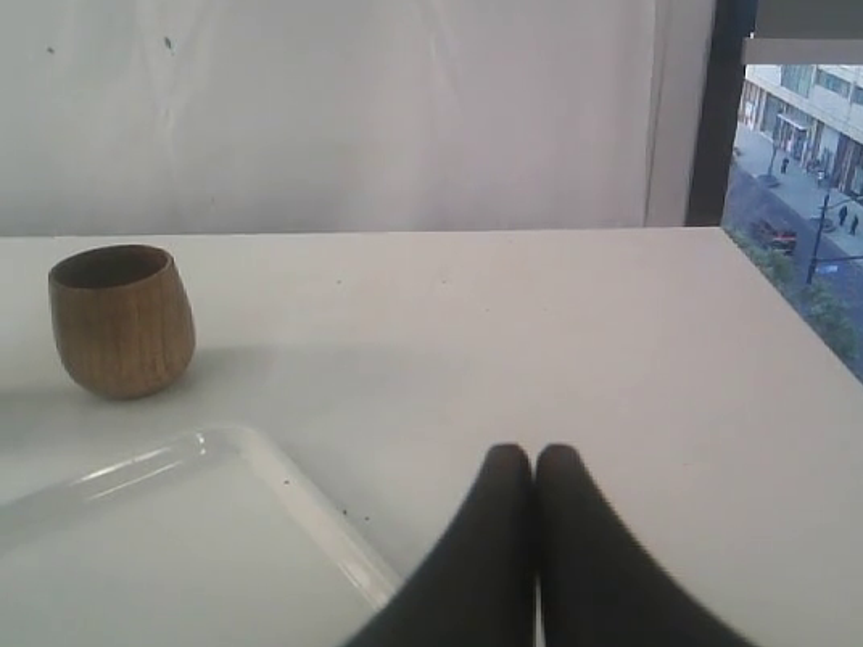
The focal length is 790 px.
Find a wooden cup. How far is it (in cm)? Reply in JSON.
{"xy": [119, 306], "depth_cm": 44.4}
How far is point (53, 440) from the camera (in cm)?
43.7
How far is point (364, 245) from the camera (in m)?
0.698
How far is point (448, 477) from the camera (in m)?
0.412
